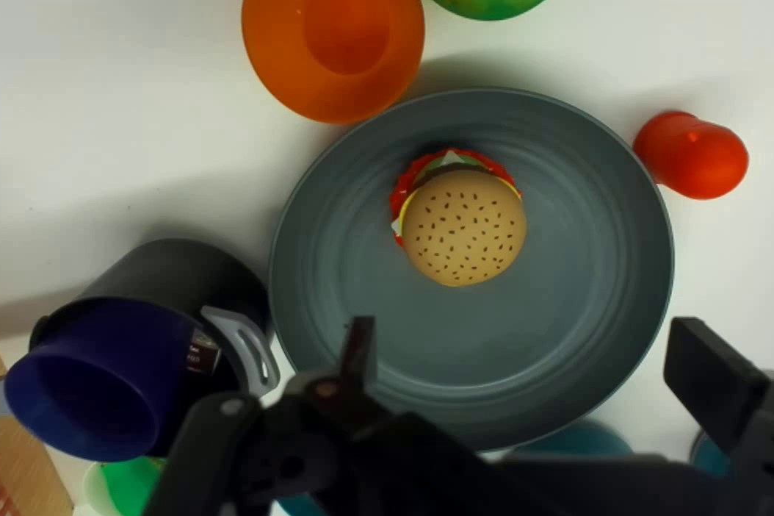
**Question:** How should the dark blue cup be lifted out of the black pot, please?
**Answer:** Grip its rim and pull it straight out

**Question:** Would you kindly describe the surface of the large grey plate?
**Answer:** It has faint concentric rings on its smooth surface.

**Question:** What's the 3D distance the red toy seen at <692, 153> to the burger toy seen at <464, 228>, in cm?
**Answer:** 12.8 cm

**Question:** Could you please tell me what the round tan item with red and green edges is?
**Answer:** A toy burger

